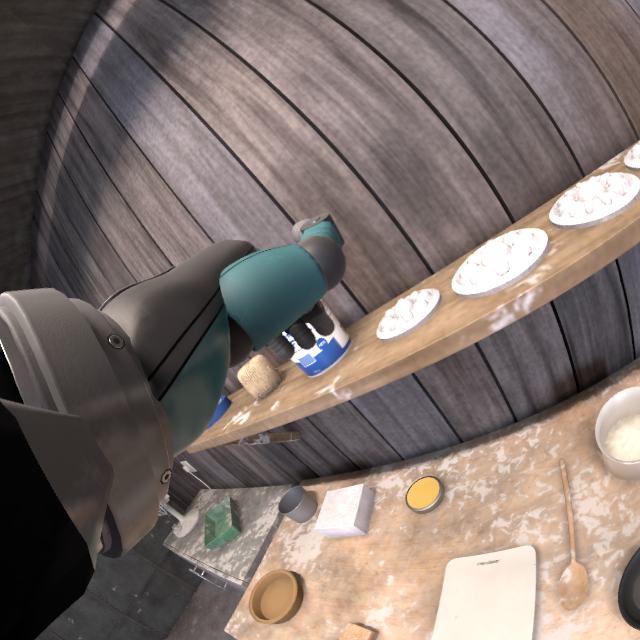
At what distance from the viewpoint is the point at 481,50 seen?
10.36 inches

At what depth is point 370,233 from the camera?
1.589 ft

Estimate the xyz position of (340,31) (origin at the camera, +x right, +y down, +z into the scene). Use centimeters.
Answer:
(3.4, -48.1, 31.5)

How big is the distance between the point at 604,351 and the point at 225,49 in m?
0.99

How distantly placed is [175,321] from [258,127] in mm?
528

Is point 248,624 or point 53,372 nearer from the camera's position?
point 53,372

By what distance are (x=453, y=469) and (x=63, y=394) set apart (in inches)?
28.98

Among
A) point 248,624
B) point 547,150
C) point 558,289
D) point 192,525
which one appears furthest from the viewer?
point 192,525

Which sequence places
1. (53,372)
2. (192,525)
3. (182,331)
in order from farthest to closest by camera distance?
(192,525) > (182,331) > (53,372)

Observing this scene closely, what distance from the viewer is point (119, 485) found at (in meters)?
0.03

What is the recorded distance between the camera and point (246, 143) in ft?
1.54

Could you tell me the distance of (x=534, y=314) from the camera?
43.9cm

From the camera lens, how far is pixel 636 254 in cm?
29.9

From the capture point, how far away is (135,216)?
647mm

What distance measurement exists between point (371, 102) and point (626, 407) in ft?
2.28

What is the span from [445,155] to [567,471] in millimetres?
604

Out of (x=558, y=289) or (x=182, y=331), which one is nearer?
(x=182, y=331)

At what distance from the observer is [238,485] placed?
1217 millimetres

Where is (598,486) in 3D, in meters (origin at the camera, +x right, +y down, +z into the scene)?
(0.480, 0.287, 0.276)

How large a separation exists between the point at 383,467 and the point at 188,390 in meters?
0.83

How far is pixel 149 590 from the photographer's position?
139.2cm

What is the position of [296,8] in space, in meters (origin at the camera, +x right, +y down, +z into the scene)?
(-0.042, -0.555, 0.304)

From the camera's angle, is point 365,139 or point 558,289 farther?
point 365,139
